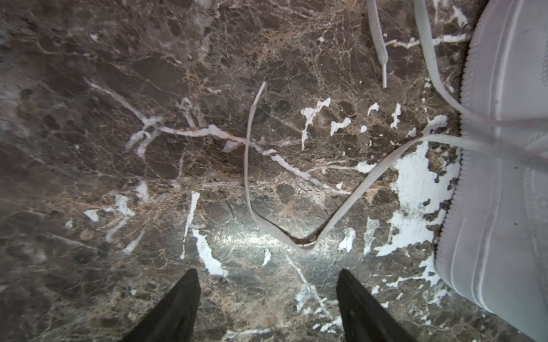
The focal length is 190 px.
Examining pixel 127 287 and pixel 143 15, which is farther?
pixel 127 287

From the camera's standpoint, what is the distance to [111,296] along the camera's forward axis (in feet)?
0.516

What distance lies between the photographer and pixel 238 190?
16.1cm

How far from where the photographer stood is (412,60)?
0.169 meters

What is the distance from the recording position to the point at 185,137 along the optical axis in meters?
0.147

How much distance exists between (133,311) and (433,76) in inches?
12.89

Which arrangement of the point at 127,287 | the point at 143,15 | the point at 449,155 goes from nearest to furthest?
the point at 143,15
the point at 127,287
the point at 449,155

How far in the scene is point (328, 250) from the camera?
0.607ft

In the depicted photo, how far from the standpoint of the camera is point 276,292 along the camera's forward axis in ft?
0.601

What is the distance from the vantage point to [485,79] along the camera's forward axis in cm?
16.2

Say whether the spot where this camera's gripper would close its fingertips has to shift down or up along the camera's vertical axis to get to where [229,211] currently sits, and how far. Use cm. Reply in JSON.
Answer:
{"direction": "up", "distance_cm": 1.9}

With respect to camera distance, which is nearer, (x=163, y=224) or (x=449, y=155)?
(x=163, y=224)

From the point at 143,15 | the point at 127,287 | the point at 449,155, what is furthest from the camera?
the point at 449,155

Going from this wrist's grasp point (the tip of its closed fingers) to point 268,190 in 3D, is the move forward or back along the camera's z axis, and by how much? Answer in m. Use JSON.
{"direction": "forward", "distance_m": 0.071}

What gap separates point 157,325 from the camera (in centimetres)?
6.2

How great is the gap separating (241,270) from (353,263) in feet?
0.367

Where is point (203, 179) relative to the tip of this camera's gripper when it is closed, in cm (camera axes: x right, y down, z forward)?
(-5.0, -4.4, 6.0)

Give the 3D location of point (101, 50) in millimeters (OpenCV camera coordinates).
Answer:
(-112, -76, 130)

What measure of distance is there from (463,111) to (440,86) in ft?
0.100

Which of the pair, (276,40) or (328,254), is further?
(328,254)

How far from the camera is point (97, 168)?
0.140 m

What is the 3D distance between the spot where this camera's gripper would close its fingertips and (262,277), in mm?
93

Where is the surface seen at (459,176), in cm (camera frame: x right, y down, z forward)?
(19.9, 0.6, 19.7)

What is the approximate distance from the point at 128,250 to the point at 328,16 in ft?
0.775

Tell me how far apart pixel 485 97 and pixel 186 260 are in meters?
0.286

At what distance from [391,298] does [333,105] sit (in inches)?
8.03

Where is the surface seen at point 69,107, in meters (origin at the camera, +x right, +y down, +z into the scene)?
(-0.135, -0.041, 0.132)
